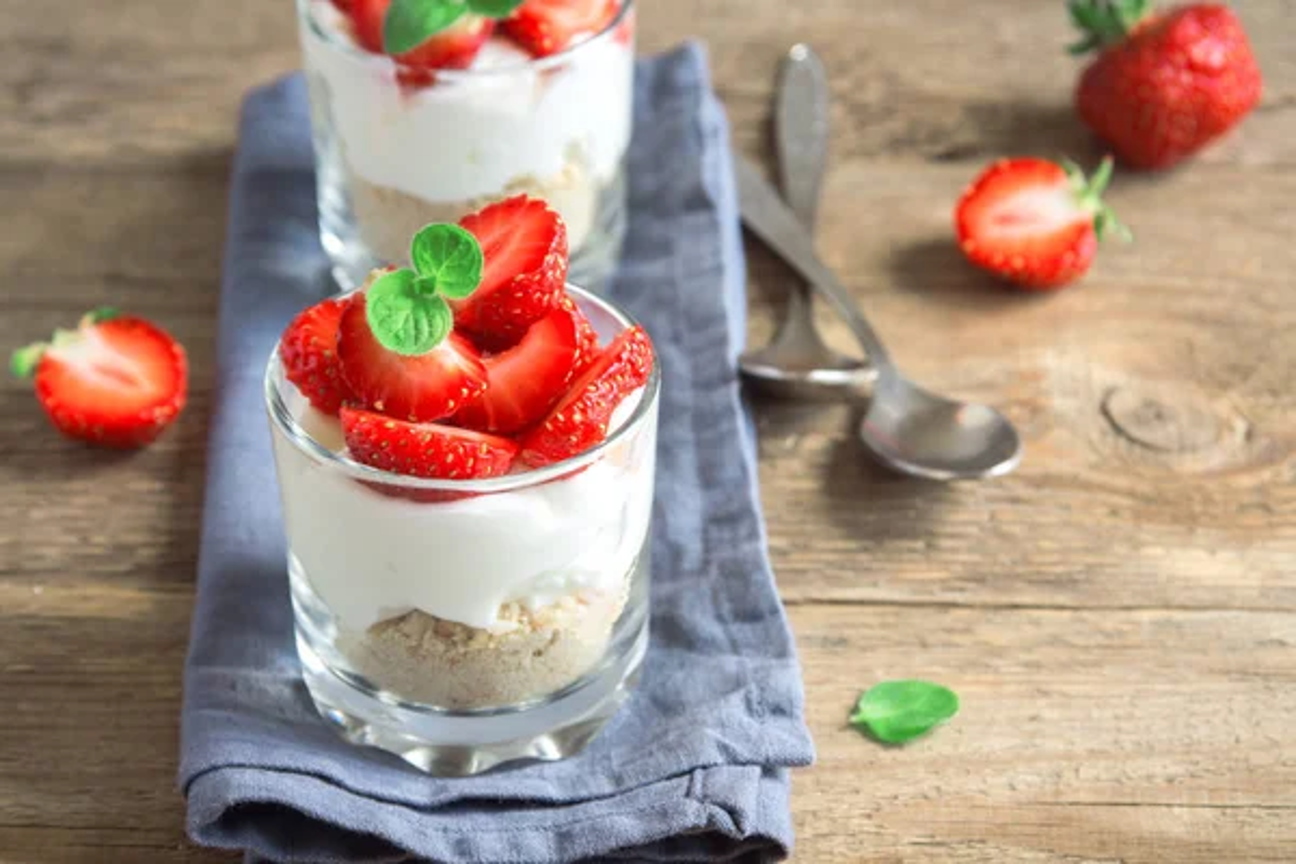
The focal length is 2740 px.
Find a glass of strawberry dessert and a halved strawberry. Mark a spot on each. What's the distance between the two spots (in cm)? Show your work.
Glass of strawberry dessert: at (469, 495), depth ≈ 49.4 cm
Halved strawberry: at (424, 448), depth ≈ 49.2 cm
Gap in the image plane ≈ 1.2 cm
Depth gap = 49.4 - 49.2 = 0.2 cm
Total distance = sqrt(gap in the image plane^2 + depth gap^2) = sqrt(1.2^2 + 0.2^2) = 1.2 cm
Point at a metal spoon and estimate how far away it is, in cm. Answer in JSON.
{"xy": [800, 193], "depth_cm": 70.6}
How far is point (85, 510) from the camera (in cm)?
60.1
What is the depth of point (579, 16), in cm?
62.7
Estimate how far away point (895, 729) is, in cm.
54.6
